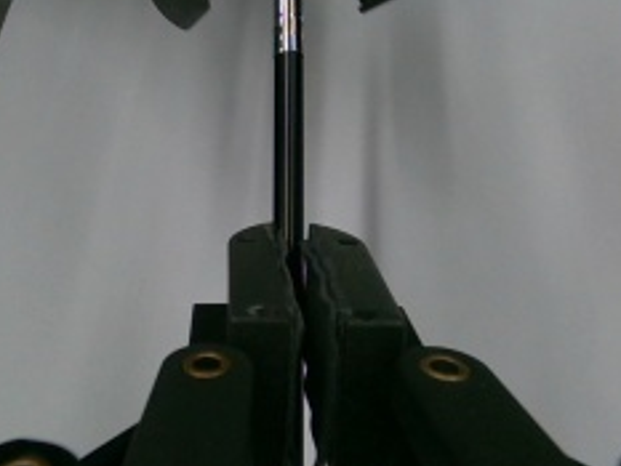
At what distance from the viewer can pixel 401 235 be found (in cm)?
21.4

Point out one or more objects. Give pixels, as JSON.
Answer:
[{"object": "thin makeup brush", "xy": [286, 70]}]

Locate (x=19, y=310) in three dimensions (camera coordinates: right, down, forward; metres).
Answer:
(-0.096, 0.026, 0.182)

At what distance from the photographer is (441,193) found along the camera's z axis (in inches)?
8.88

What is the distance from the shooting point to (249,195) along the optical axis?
21.5cm

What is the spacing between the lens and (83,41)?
24.2 cm

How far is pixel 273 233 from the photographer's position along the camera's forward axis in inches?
3.96

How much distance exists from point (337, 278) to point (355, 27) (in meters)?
0.205

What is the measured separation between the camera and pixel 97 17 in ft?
0.818

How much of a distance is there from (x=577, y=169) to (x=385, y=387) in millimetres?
194

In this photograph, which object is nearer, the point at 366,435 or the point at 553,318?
the point at 366,435

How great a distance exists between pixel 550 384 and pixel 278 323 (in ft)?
0.488

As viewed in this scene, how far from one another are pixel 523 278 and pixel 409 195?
4.9cm

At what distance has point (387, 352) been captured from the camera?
0.243 feet

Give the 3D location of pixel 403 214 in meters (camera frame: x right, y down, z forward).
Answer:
(0.033, -0.007, 0.219)

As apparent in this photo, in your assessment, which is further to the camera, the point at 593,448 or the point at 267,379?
the point at 593,448

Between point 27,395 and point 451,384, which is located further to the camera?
point 27,395

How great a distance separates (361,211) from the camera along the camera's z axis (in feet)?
0.713
